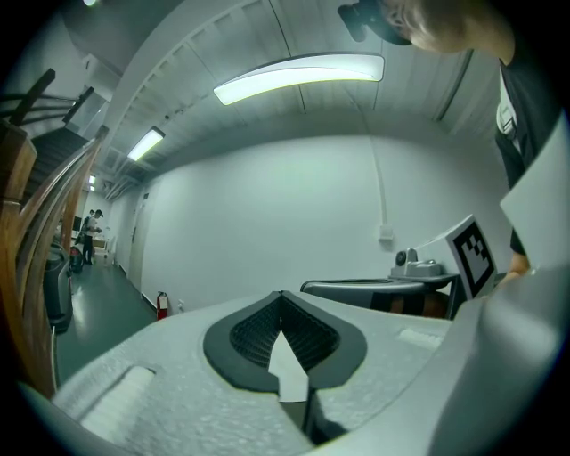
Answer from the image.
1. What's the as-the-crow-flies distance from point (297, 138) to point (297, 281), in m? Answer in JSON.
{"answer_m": 1.209}
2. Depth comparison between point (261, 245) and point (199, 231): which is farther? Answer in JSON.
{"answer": "point (199, 231)"}
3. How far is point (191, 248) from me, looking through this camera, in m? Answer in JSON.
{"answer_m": 1.220}
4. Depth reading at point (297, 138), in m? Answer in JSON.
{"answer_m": 1.109}
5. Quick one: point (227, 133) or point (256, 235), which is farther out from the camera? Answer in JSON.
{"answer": "point (227, 133)"}
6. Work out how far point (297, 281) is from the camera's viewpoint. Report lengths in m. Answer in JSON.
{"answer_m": 0.837}
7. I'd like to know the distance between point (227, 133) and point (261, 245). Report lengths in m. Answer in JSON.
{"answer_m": 1.581}
